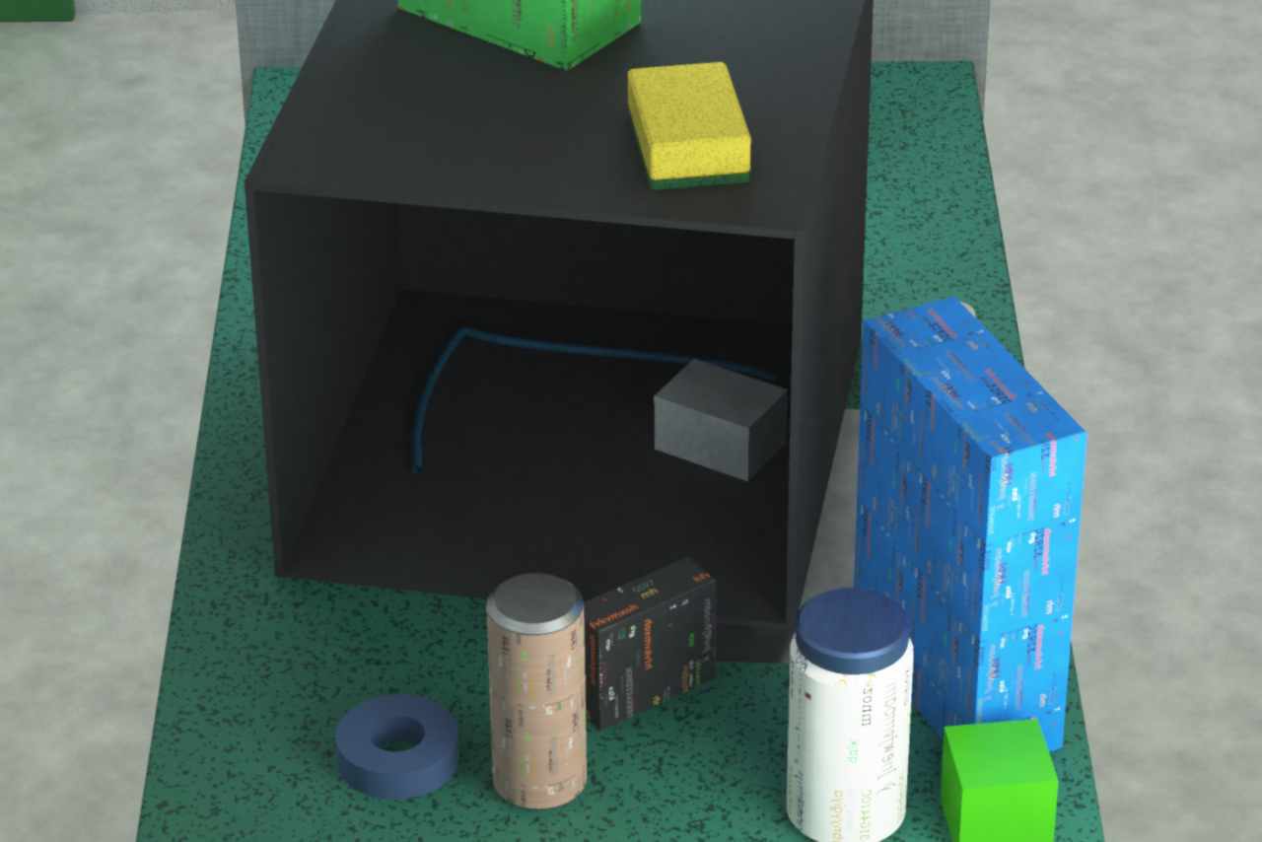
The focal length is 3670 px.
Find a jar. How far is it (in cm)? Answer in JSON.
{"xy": [849, 716], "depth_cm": 198.0}
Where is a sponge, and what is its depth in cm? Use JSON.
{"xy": [688, 126], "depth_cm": 207.1}
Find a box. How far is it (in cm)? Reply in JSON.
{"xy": [969, 516], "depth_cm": 200.4}
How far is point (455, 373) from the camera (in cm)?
241.5
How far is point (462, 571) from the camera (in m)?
2.240
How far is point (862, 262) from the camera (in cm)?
240.7
